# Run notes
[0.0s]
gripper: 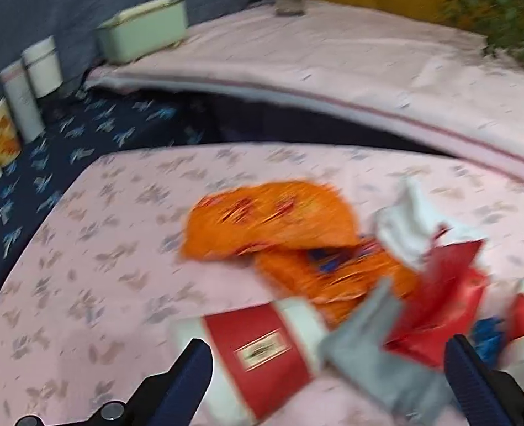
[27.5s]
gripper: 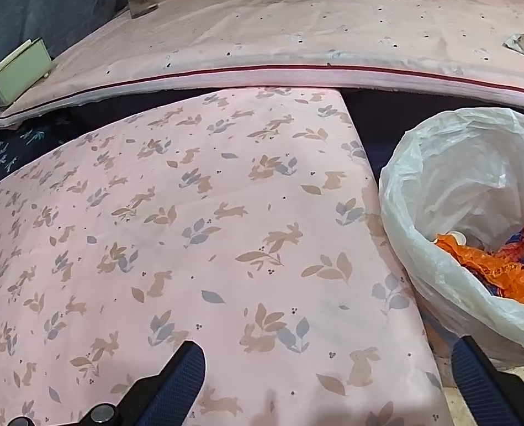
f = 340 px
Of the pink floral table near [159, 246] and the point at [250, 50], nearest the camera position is the pink floral table near [159, 246].
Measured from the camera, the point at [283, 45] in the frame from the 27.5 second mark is 16.3 inches away.
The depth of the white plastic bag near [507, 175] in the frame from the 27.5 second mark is 12.1 inches.
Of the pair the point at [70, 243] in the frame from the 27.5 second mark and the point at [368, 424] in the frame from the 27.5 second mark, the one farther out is the point at [70, 243] in the frame from the 27.5 second mark.
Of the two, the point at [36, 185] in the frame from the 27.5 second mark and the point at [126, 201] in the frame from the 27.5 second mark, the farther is the point at [36, 185] in the frame from the 27.5 second mark.
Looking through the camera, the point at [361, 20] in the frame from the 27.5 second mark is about 18.4 inches away.
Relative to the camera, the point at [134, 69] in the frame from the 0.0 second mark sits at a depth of 25.4 inches.
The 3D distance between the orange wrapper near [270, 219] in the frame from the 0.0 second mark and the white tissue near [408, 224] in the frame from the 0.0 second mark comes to 4.5 inches.
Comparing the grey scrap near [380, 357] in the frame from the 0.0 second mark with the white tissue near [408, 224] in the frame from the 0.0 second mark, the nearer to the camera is the grey scrap.
